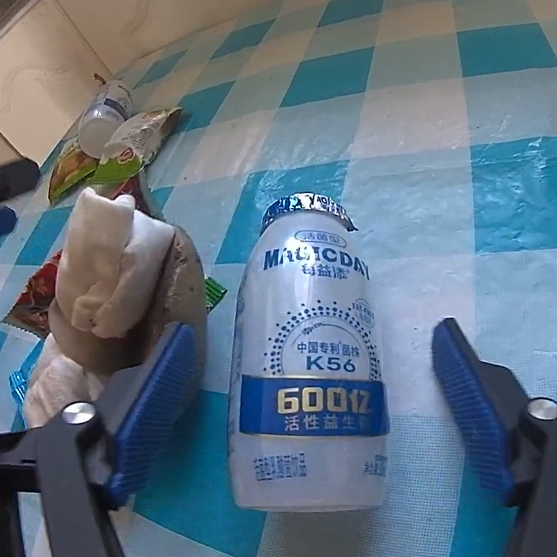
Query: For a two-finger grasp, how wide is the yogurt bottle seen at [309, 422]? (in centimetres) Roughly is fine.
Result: 3 cm.
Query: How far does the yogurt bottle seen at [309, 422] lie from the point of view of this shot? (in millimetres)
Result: 79 mm.
